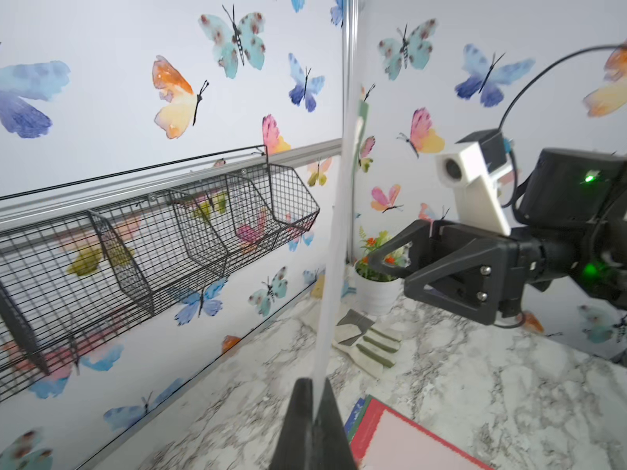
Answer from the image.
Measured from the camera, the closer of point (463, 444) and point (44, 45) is point (44, 45).
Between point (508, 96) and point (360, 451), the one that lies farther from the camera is point (508, 96).
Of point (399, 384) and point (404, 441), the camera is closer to point (404, 441).
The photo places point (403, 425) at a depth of 18.8 inches.
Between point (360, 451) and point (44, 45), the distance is 27.3 inches.
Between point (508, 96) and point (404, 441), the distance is 27.2 inches.
